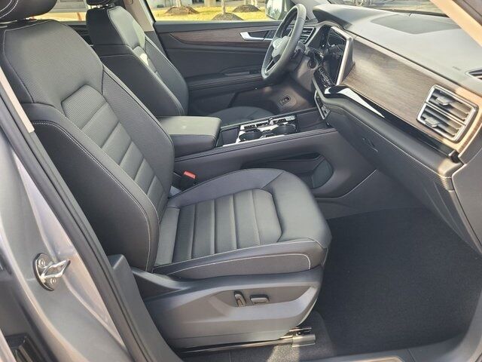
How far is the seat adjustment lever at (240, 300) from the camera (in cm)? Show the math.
Endpoints: (237, 291), (242, 306)
Physical size ≈ 4.8 cm
Apparent size = √((242 − 237)² + (306 − 291)²) = 16 px
Focal length ≈ 350 px
Distance = focal length × physical size ÷ apparent size = 350 × 4.8 ÷ 16 = 105.0 cm
